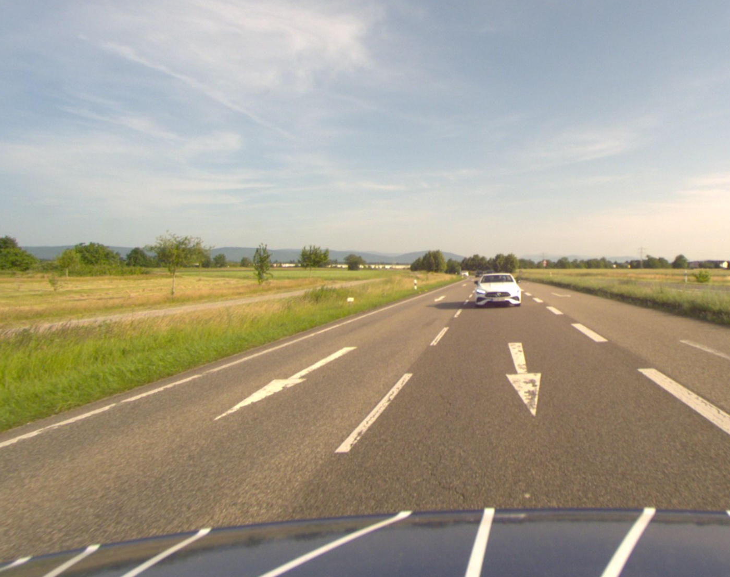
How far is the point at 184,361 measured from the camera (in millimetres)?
10125

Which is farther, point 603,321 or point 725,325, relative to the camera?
point 603,321

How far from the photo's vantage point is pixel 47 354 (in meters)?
9.77

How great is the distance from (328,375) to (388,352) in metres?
2.16

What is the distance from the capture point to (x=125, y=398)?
8081mm

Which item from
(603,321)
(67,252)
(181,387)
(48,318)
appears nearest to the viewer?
(181,387)

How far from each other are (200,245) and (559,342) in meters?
33.1

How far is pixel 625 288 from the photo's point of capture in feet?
69.4

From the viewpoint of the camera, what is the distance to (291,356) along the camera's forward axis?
1087cm

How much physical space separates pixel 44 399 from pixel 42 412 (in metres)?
0.33

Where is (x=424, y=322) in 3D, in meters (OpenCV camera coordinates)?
(2.07, 1.11, 15.69)

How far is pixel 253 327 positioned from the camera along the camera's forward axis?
55.5 ft

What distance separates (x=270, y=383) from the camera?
8.31 metres

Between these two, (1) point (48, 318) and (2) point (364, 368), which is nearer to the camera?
(2) point (364, 368)

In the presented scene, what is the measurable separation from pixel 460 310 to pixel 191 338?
9653mm

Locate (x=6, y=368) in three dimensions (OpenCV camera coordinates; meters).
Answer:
(-5.12, 1.18, 8.84)

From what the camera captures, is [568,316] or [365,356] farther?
[568,316]

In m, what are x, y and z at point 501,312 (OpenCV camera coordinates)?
(5.11, 0.93, 17.04)

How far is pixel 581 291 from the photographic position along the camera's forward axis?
27.3m

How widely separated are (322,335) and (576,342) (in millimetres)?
7082

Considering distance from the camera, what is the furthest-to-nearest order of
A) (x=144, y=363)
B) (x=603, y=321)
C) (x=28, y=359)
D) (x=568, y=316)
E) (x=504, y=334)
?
(x=568, y=316) → (x=603, y=321) → (x=504, y=334) → (x=144, y=363) → (x=28, y=359)

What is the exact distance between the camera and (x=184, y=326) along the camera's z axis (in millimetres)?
15565

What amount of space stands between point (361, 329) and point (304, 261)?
48.8 metres
